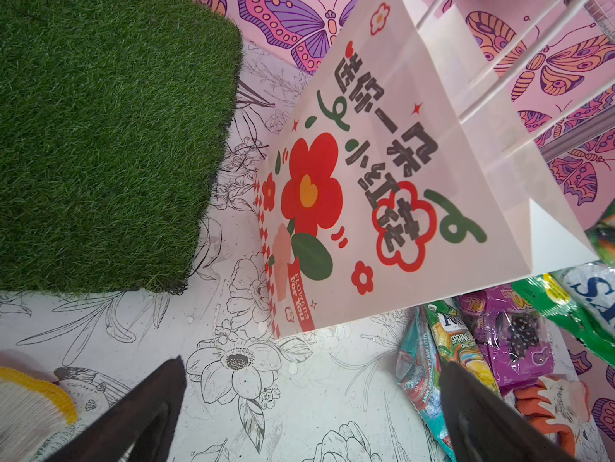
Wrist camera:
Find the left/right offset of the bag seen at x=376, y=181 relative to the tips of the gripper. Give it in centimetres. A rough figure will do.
right 4

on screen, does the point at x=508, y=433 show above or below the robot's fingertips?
below

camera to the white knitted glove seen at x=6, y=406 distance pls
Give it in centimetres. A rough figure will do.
19

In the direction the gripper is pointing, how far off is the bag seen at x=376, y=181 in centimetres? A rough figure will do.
11

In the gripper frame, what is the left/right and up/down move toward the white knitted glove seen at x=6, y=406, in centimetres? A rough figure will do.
left 22; down 11

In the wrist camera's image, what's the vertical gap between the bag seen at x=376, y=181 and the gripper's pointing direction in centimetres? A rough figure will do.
up 3

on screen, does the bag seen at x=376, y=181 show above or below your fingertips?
above

